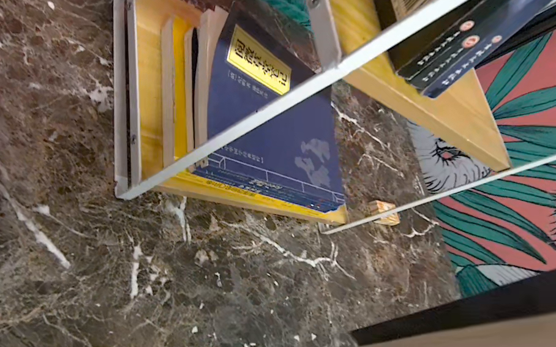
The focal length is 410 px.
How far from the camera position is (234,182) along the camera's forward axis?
349 mm

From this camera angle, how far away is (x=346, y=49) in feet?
0.696

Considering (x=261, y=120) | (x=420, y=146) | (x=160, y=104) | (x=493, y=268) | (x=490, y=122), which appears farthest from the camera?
(x=420, y=146)

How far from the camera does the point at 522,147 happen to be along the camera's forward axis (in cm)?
86.2

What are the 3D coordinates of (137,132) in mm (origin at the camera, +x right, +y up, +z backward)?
(-113, 31, -314)

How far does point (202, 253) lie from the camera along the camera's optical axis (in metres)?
0.370

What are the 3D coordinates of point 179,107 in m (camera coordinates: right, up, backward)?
(-0.084, 0.052, -0.334)

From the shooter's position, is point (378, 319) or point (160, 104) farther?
point (378, 319)

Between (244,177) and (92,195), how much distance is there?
12.1 centimetres

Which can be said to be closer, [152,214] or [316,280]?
[152,214]

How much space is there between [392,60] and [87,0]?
0.279 metres

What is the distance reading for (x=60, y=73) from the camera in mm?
314

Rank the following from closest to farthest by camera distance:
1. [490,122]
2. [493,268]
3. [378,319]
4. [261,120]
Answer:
[261,120] < [490,122] < [378,319] < [493,268]

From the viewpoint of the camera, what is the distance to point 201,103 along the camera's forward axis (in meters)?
0.323

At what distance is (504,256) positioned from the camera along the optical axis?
851 millimetres

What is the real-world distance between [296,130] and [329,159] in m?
0.054

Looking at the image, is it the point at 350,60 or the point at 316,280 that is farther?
the point at 316,280

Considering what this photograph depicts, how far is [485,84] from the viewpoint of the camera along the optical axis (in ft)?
3.015

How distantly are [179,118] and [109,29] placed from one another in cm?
12.3

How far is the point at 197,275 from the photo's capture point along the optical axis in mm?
356

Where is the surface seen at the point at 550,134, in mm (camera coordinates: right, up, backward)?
(483, 66, -838)

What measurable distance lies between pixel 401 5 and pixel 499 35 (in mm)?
53

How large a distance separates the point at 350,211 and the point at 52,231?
42.8 centimetres
